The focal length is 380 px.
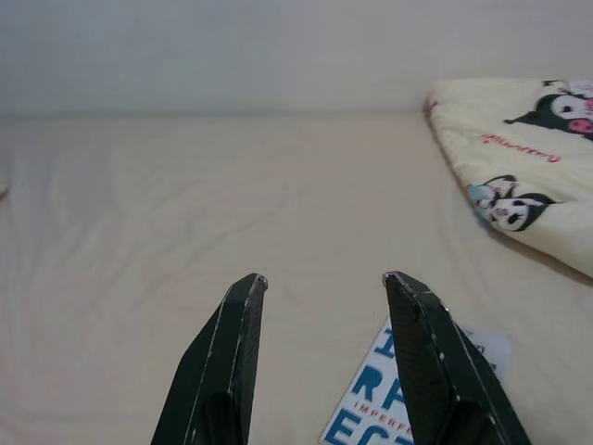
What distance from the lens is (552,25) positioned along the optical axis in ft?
2.709

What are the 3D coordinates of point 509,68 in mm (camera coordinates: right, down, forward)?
(498, -360, 878)

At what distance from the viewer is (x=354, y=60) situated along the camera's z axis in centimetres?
87.8

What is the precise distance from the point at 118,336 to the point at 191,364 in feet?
1.631

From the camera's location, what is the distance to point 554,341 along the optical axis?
1.544ft

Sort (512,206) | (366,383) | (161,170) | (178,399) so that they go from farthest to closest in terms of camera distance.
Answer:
(161,170) > (512,206) > (366,383) > (178,399)

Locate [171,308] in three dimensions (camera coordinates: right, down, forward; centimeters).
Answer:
(-17.7, 12.3, 53.3)

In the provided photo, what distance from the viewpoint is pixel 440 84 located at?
895 millimetres

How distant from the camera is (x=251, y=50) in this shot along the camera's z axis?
0.868 meters

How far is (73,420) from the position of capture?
1.393 feet

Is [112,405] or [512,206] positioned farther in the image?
[512,206]

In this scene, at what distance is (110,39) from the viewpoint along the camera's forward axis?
33.98 inches

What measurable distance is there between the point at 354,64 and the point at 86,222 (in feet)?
2.186

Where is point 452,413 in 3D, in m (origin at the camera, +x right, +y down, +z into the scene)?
(0.028, 0.035, 0.067)

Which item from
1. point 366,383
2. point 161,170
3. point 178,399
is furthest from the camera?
point 161,170

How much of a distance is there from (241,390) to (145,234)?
2.067 feet

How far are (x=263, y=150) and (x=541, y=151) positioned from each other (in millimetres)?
555

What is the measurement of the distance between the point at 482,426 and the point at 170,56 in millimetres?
977

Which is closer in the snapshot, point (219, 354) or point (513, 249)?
point (219, 354)

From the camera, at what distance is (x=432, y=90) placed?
90.5cm

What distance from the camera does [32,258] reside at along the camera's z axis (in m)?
0.612

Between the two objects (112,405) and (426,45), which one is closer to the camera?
(112,405)

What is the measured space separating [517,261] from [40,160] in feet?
3.209
